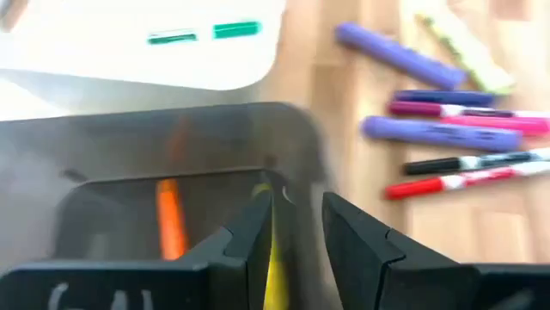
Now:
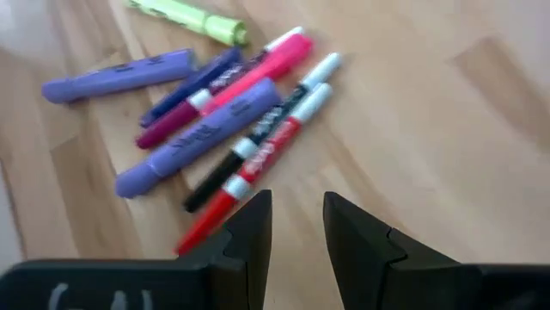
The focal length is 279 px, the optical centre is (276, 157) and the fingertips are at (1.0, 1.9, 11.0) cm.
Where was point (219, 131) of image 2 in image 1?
[455, 139]
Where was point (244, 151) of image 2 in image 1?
[469, 164]
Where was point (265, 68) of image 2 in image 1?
[512, 123]
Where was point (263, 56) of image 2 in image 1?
[514, 115]
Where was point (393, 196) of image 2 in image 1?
out of view
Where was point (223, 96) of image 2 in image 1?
[470, 120]
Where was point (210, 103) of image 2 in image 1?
[457, 118]
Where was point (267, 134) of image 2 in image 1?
[492, 165]
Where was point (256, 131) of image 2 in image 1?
[485, 158]
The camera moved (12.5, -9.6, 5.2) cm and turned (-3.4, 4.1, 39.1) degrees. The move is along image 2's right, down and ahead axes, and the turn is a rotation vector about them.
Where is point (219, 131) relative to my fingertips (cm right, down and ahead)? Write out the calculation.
Match in image 1: (455, 139)
Lens distortion: small
Corrected for the turn = (455, 139) rotated by (3.4, -4.1, -39.1) degrees = (377, 24)
Shift in x = 377 - 219 = 158 px
Pixels from centre = 377 - 276 = 101 px
Depth = (focal length * move right - pixels from centre * move ahead) / shift = (279 * 12.5 - 101 * 5.2) / 158 = (3487.5 - 525.2) / 158 = 2962.3 / 158 = 18.7 cm
Right of the camera = (x - centre x) * depth / focal length = (219 - 276) * 18.7 / 279 = -3.8 cm
Down from the camera = (y - centre y) * depth / focal length = (131 - 157) * 18.7 / 279 = -1.7 cm
Offset = (right, down, depth) - fingertips = (-3.8, -1.7, 18.7) - (1.0, 1.9, 11.0) = (-4.8, -3.6, 7.7) cm
Between the fingers? no
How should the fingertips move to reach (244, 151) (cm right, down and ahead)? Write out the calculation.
Match in image 1: (469, 164)
Lens distortion: small
Corrected for the turn = (469, 164) rotated by (3.4, -4.1, -39.1) degrees = (402, 35)
Shift in x = 402 - 244 = 158 px
Pixels from centre = 402 - 276 = 126 px
Depth = (focal length * move right - pixels from centre * move ahead) / shift = (279 * 12.5 - 126 * 5.2) / 158 = (3487.5 - 655.2) / 158 = 2832.3 / 158 = 17.9 cm
Right of the camera = (x - centre x) * depth / focal length = (244 - 276) * 17.9 / 279 = -2.1 cm
Down from the camera = (y - centre y) * depth / focal length = (151 - 157) * 17.9 / 279 = -0.4 cm
Offset = (right, down, depth) - fingertips = (-2.1, -0.4, 17.9) - (1.0, 1.9, 11.0) = (-3.1, -2.3, 6.9) cm
Between the fingers? no
